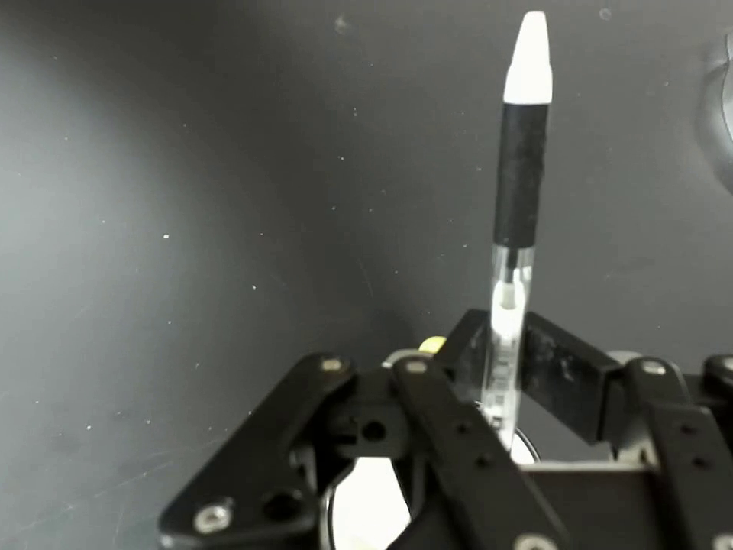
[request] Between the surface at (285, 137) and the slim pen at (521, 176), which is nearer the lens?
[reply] The slim pen at (521, 176)
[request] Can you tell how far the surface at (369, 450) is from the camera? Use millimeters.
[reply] 107 millimeters
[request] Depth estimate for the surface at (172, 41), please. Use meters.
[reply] 0.376 meters
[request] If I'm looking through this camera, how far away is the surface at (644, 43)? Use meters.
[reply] 0.425 meters
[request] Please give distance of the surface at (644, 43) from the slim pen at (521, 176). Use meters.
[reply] 0.372 meters
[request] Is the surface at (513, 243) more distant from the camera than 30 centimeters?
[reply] No
